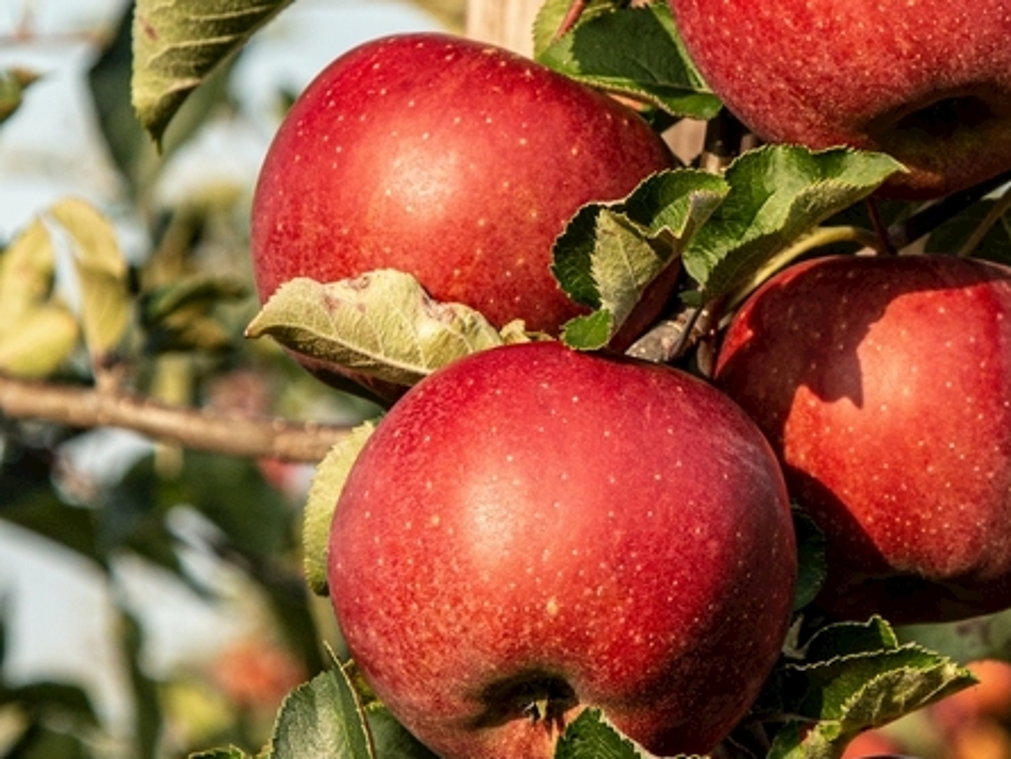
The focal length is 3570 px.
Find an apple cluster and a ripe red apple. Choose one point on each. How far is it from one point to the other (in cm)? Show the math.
Apple cluster: pixel (828, 369), depth ≈ 63.0 cm
Ripe red apple: pixel (562, 560), depth ≈ 57.3 cm
Offset in the image plane ≈ 5.2 cm
Depth offset = 63.0 - 57.3 = 5.7 cm
Straight-line distance = sqrt(offset in the image plane^2 + depth offset^2) = sqrt(5.2^2 + 5.7^2) = 7.7 cm
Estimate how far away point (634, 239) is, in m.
0.589
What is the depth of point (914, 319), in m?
0.633
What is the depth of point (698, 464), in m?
0.584
